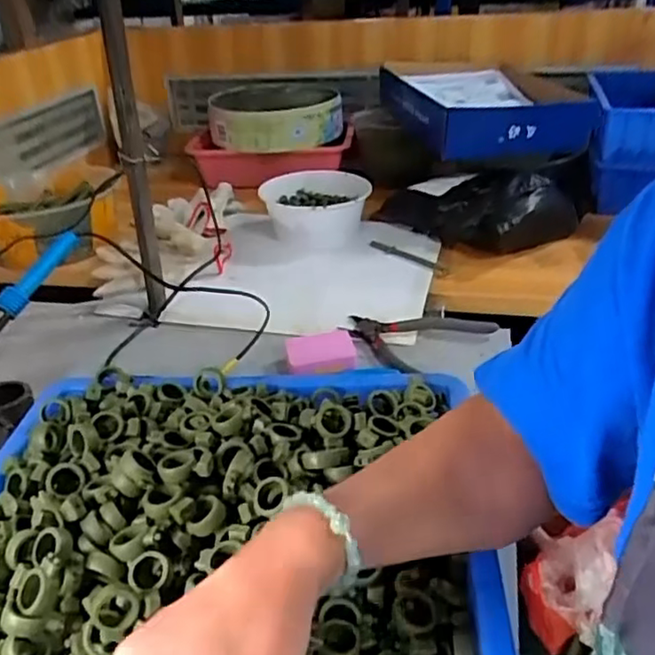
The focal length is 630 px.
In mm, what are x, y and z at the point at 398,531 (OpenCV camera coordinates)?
(38, 109, 337)

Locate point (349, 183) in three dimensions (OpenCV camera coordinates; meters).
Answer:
(0.036, -0.236, 1.033)

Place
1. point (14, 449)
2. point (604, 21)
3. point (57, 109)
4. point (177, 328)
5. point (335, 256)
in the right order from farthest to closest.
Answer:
point (57, 109) → point (604, 21) → point (335, 256) → point (177, 328) → point (14, 449)

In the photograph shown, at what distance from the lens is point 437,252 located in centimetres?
93.8

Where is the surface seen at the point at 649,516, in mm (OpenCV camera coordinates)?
(116, 68, 228)

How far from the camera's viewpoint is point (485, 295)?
841 mm

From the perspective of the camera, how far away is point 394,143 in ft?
3.676

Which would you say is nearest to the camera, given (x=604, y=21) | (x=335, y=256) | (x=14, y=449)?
(x=14, y=449)

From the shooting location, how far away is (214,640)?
0.871ft

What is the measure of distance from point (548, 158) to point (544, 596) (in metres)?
0.659

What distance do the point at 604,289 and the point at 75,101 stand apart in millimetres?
1305

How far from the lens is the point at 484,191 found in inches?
38.76

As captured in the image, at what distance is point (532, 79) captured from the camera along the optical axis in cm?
116.0

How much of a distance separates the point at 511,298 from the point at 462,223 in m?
0.170

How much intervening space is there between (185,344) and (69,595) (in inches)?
16.72

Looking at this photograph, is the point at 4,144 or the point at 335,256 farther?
the point at 4,144

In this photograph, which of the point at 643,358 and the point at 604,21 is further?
the point at 604,21

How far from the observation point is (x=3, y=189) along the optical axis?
1084mm

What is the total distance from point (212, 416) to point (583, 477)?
0.278m

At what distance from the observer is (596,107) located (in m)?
0.970

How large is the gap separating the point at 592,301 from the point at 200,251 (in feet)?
2.352

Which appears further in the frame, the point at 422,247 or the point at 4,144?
the point at 4,144

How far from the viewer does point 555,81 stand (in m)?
1.175
